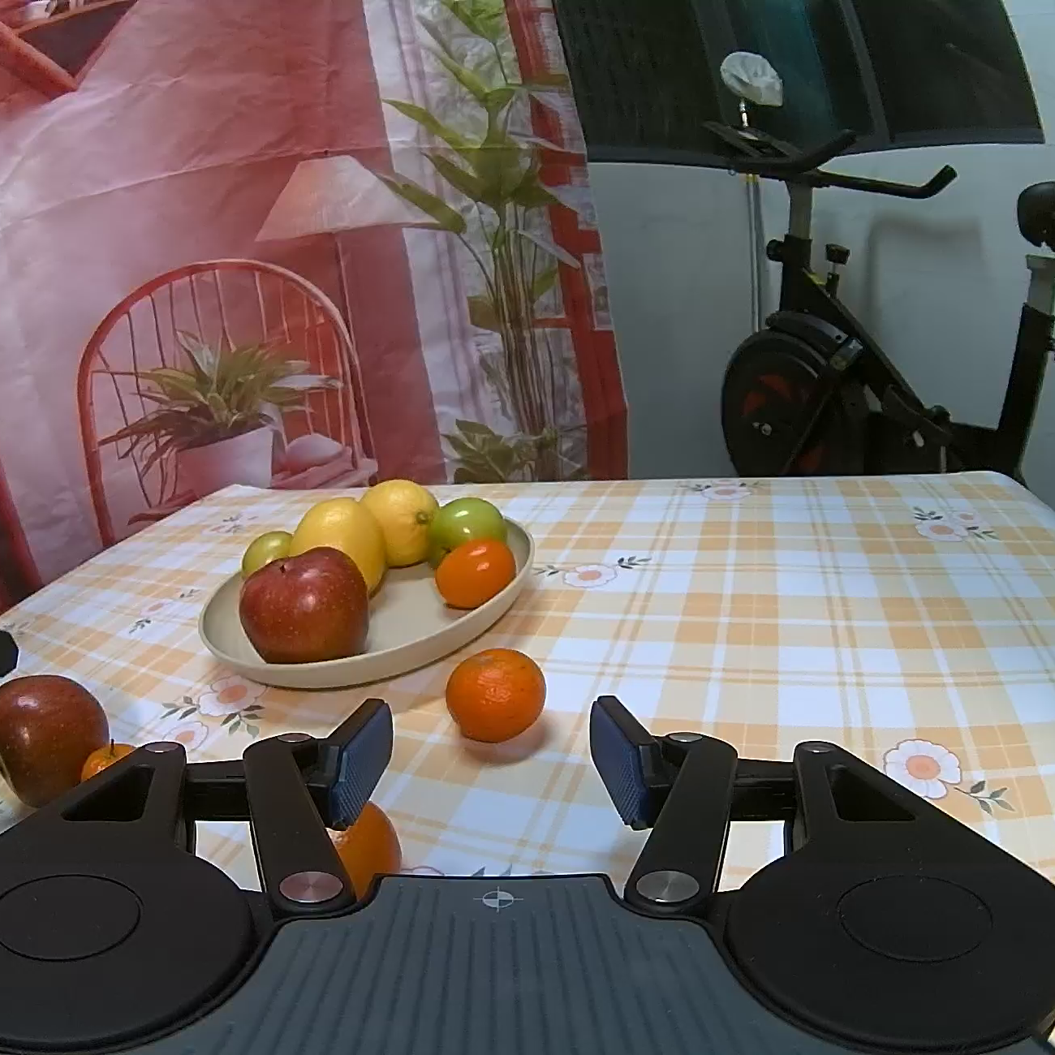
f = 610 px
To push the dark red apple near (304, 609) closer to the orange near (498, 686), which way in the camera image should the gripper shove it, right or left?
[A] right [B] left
[A]

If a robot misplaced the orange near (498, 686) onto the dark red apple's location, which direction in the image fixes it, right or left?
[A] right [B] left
[A]

